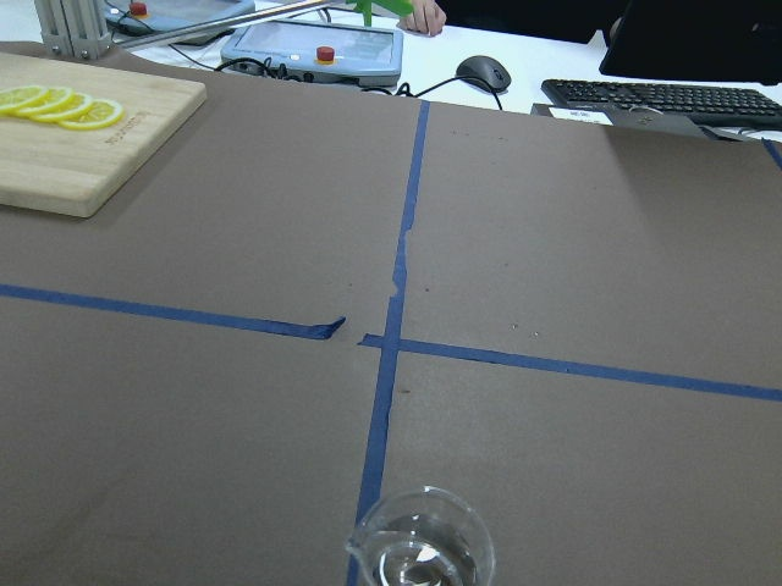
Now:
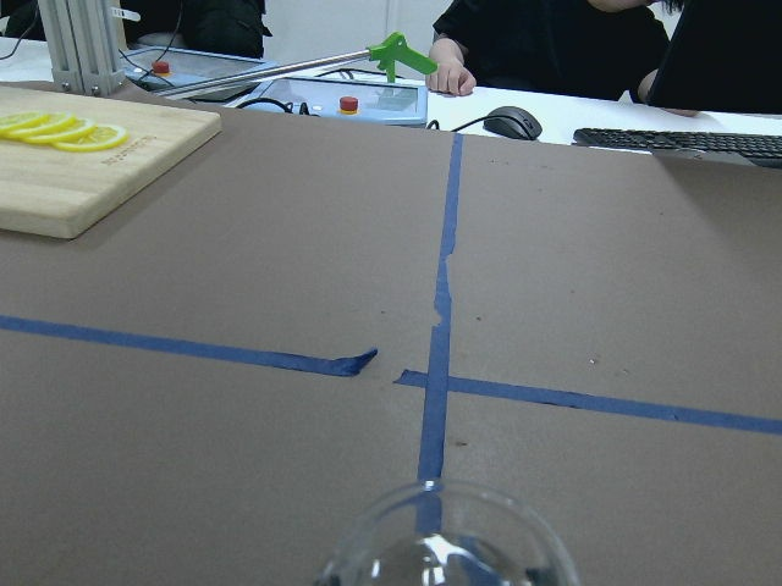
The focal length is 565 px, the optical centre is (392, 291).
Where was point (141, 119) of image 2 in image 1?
[132, 91]
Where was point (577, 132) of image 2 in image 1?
[545, 83]
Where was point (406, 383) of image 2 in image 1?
[366, 345]
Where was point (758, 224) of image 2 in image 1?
[676, 197]
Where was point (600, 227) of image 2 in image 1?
[540, 201]
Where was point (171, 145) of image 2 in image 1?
[164, 122]
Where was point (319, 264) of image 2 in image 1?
[299, 239]
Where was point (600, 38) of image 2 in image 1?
out of view
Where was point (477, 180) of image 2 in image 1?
[438, 152]
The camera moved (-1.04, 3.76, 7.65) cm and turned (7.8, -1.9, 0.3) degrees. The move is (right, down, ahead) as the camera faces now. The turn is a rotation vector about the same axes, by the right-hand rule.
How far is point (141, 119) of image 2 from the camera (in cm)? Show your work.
Match in image 1: (132, 91)
Lens distortion: small
Without the rotation = (132, 91) rotated by (-7.8, 1.9, -0.3) degrees = (163, 177)
Parallax in y = 177 - 119 = 58 px
Pixels from centre = 177 - 291 = -114 px
Depth = (focal length * move down - pixels from centre * move ahead) / parallax = (565 * 3.76 - (-114) * 7.65) / 58 = (2124.4 - (-872.1)) / 58 = 2996.5 / 58 = 51.7 cm
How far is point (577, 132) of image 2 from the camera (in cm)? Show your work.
Match in image 1: (545, 83)
Lens distortion: small
Without the rotation = (545, 83) rotated by (-7.8, 1.9, -0.3) degrees = (558, 164)
Parallax in y = 164 - 132 = 32 px
Pixels from centre = 164 - 291 = -127 px
Depth = (focal length * move down - pixels from centre * move ahead) / parallax = (565 * 3.76 - (-127) * 7.65) / 32 = (2124.4 - (-971.55)) / 32 = 3095.95 / 32 = 96.7 cm
